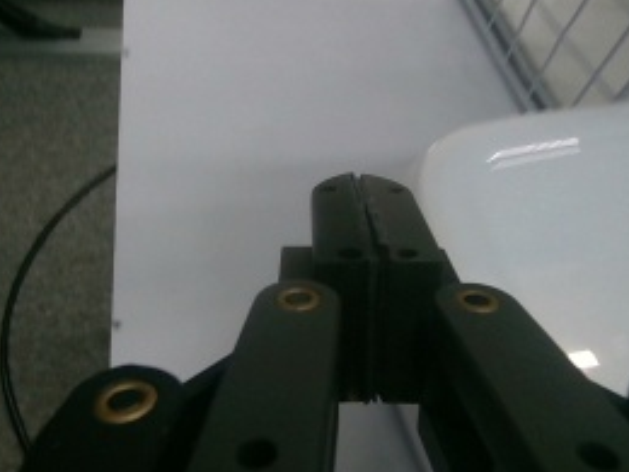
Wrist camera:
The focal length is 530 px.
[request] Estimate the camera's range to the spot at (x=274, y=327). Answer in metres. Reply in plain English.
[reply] Its depth is about 0.072 meters.
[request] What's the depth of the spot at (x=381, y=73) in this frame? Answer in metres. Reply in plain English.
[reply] About 0.234 meters from the camera.
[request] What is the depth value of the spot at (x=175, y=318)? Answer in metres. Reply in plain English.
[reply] Roughly 0.153 meters.
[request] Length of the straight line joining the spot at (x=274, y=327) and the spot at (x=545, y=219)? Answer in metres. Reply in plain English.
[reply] About 0.156 meters apart.
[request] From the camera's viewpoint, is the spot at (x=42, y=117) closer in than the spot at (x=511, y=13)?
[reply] no
